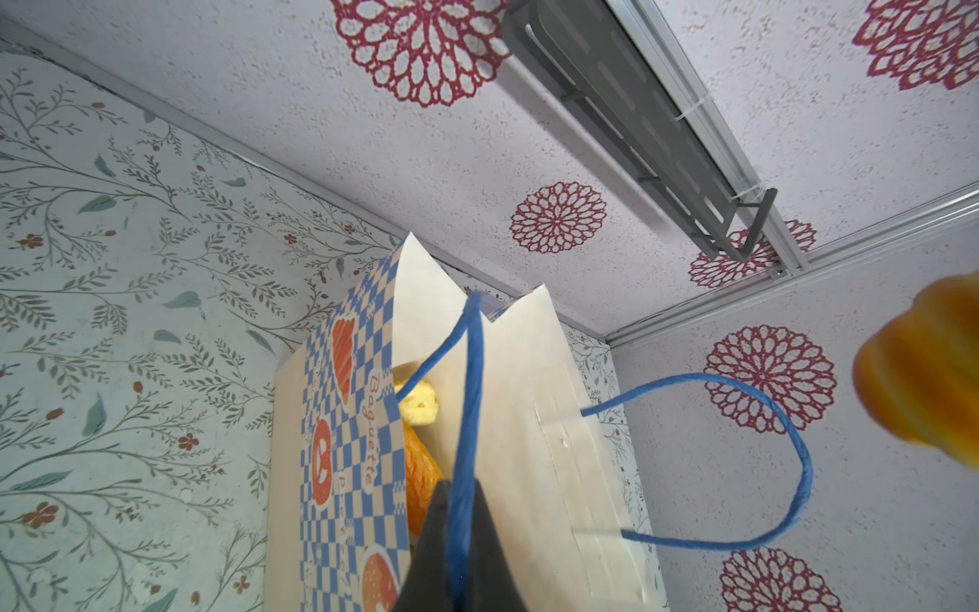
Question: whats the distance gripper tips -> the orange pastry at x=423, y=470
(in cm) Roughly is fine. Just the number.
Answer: 22

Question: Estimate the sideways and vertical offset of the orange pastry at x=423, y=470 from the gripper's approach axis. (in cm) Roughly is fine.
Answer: left by 3; down by 16

